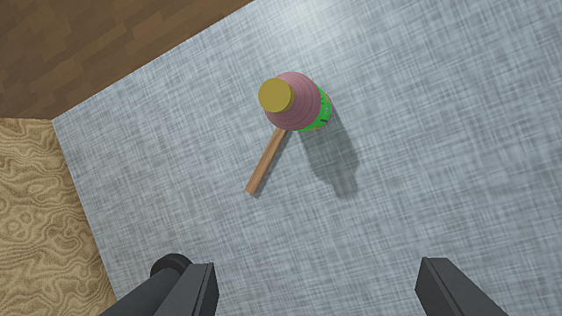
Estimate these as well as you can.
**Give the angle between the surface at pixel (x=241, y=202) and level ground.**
0 deg.

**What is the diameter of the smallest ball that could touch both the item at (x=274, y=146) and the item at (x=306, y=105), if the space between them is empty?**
0.9 cm.

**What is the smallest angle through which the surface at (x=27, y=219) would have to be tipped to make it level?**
90 deg.

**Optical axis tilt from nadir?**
17 deg.

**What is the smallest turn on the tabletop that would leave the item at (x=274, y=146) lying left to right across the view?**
62 deg.

